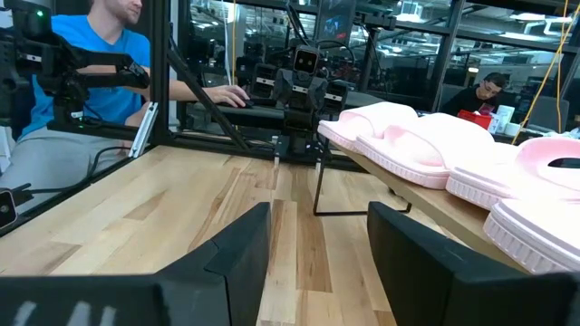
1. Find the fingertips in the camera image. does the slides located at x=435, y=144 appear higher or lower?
Higher.
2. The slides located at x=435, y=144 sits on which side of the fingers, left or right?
Right.
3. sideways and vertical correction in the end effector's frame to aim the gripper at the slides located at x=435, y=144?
Right 0.129 m; down 0.030 m.
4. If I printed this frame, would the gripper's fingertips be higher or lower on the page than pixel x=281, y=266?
Higher.
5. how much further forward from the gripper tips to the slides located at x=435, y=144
~0.187 m.
